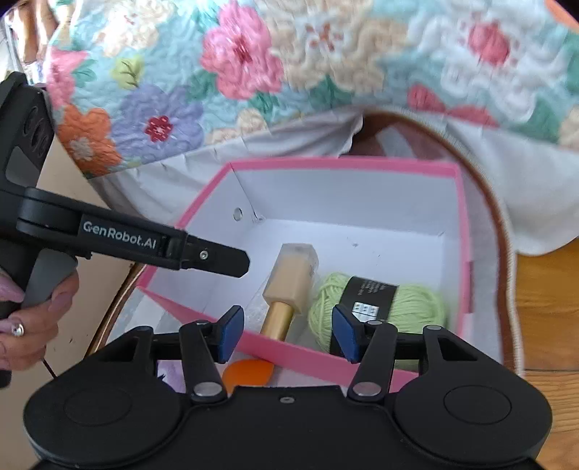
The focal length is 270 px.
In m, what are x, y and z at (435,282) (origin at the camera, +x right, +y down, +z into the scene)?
(0.169, 0.036, 0.273)

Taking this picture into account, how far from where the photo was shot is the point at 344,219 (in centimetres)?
35.8

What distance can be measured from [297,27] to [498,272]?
0.35 m

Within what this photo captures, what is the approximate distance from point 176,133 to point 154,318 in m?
0.29

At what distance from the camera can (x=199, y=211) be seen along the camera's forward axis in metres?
0.32

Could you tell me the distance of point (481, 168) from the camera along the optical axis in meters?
0.23

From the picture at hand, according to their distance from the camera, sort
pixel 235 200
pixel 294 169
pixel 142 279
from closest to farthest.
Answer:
pixel 142 279
pixel 294 169
pixel 235 200

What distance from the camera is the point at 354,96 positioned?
10.96 inches

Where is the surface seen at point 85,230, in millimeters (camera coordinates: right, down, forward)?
(-83, -8, 88)

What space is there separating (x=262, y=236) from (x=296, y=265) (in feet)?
0.48

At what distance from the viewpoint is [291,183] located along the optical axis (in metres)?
0.34

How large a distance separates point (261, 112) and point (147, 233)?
31.8 cm

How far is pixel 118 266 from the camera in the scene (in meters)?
0.42

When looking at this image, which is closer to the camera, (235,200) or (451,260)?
(451,260)

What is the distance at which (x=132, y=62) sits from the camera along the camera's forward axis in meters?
0.29

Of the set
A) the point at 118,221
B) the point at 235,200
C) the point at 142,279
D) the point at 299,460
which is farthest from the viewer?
the point at 235,200

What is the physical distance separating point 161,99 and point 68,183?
20.3cm

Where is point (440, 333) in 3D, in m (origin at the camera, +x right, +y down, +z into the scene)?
(0.055, 0.030, 0.081)

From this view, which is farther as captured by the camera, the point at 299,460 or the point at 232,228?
the point at 232,228

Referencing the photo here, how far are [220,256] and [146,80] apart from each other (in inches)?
14.05

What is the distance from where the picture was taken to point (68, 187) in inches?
12.51

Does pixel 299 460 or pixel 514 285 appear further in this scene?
pixel 514 285

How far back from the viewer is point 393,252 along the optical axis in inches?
12.41
